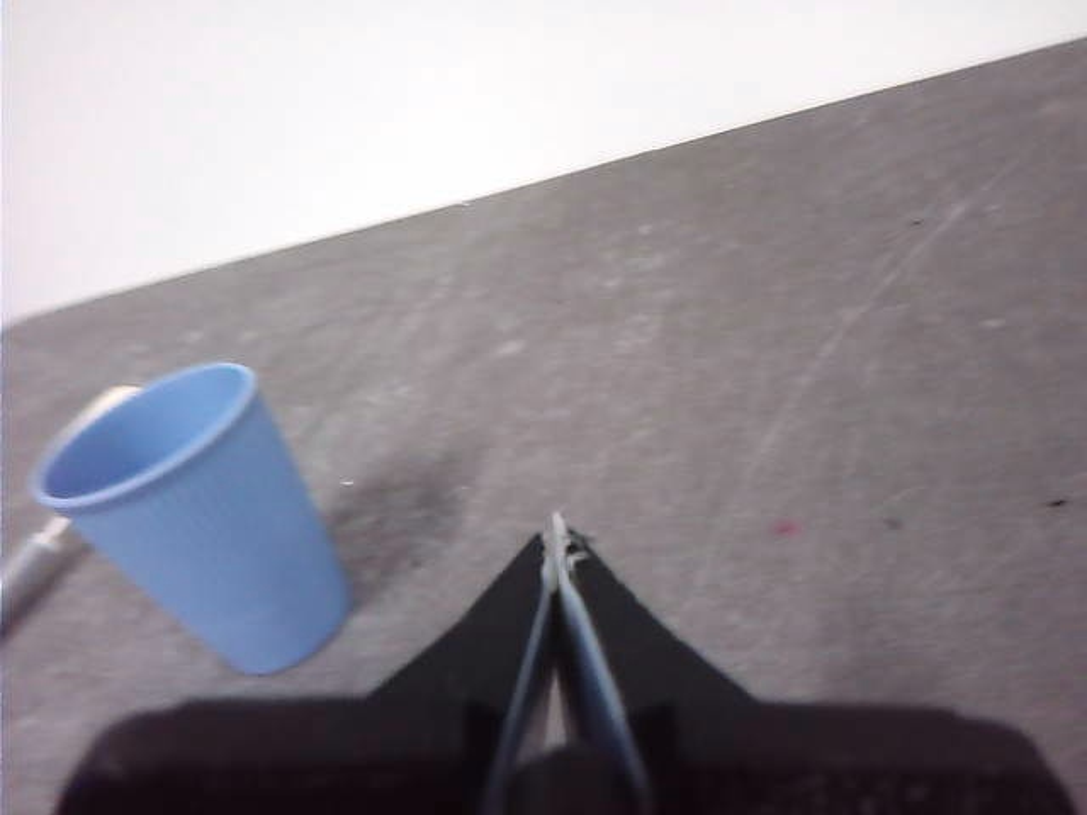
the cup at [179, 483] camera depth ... 25.0 centimeters.
